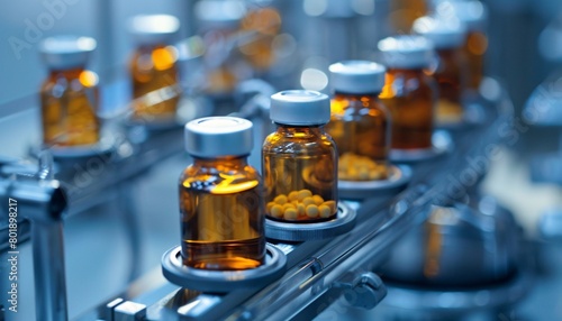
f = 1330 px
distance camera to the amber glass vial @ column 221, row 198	0.53 m.
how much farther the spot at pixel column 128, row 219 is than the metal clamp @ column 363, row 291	0.09 m.
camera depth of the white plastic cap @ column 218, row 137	0.52 m.
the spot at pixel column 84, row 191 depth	0.65 m.
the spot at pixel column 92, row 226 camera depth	0.65 m.
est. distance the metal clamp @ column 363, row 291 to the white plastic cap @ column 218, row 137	0.11 m.
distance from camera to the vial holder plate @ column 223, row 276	0.53 m.
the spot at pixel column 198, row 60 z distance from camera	0.83 m.
